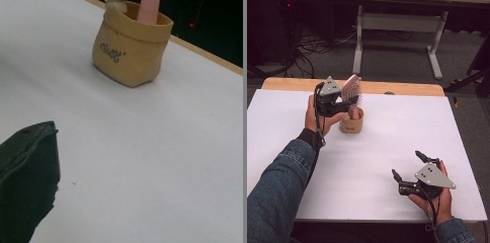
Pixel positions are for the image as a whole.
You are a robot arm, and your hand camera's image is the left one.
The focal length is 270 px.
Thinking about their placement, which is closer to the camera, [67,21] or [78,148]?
[78,148]

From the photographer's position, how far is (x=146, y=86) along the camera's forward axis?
0.326m

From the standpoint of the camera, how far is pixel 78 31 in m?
0.426

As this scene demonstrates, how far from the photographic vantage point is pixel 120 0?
0.289 metres

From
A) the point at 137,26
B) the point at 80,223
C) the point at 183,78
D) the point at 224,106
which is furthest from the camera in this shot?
the point at 183,78

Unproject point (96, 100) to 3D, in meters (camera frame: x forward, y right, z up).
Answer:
(0.283, -0.025, 0.022)

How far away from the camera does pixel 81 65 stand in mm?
339

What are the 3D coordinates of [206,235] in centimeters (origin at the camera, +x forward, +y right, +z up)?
(17.6, 5.6, -7.5)

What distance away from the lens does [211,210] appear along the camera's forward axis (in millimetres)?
193

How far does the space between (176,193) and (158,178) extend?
18 mm

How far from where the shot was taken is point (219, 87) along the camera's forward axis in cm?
36.7

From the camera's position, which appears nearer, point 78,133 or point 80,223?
point 80,223

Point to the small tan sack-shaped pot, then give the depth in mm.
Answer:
[132,44], 286 mm

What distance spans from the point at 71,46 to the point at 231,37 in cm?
154.0

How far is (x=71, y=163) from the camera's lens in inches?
8.15

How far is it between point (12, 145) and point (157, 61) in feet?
0.843

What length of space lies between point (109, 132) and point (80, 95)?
0.204ft

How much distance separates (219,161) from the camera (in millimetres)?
239
